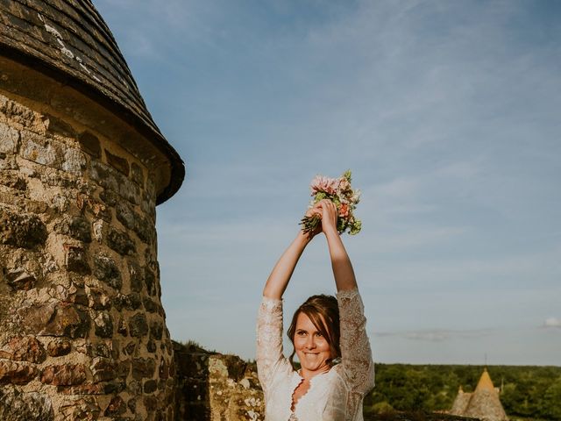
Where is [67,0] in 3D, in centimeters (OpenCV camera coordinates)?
(-180, -177, 503)

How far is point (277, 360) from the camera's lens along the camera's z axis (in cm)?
271

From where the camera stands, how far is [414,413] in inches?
294

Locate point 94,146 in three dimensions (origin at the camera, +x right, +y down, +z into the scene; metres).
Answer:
(-1.41, -0.48, 4.52)

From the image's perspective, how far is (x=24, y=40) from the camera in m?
3.94

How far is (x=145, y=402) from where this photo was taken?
475 centimetres

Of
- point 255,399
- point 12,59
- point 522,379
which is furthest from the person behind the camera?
point 522,379

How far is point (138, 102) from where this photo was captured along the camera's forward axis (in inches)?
214

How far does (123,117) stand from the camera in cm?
458

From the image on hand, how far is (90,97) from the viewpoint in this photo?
429 centimetres

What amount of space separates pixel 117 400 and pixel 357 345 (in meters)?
2.48

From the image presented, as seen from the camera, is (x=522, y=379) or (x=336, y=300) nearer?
(x=336, y=300)

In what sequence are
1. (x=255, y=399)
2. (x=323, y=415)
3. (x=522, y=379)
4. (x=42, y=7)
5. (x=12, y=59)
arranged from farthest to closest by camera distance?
(x=522, y=379), (x=255, y=399), (x=42, y=7), (x=12, y=59), (x=323, y=415)

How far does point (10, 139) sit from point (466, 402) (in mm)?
43236

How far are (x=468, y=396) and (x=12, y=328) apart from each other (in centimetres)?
4420

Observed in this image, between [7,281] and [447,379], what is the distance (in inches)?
2624

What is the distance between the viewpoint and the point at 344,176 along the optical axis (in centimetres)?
290

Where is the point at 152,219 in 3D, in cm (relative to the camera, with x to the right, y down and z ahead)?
(-120, 9, 555)

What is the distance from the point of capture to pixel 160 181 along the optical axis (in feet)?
20.1

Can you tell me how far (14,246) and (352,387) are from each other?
237 cm

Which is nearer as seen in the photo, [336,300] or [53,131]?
[336,300]

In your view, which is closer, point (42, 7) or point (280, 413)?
point (280, 413)

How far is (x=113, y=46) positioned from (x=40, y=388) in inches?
136
